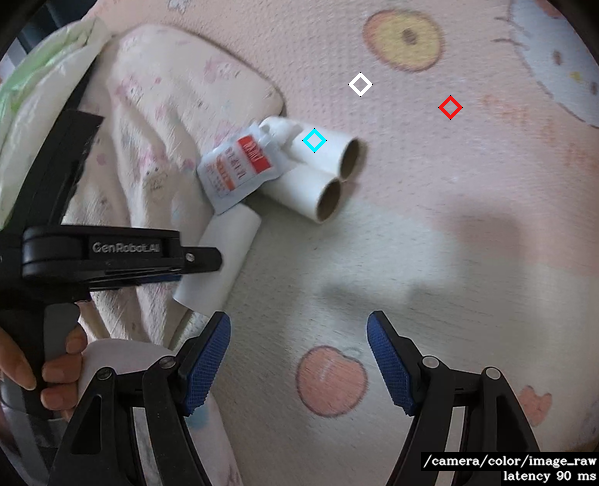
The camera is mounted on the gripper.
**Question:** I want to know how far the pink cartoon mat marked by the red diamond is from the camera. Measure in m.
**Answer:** Roughly 0.142 m.

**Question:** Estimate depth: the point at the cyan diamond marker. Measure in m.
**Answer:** 0.200 m or so.

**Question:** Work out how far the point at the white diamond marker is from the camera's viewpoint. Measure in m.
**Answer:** It's about 0.175 m away.

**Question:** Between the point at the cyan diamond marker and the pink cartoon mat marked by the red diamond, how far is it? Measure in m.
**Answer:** I'd say 0.127 m.

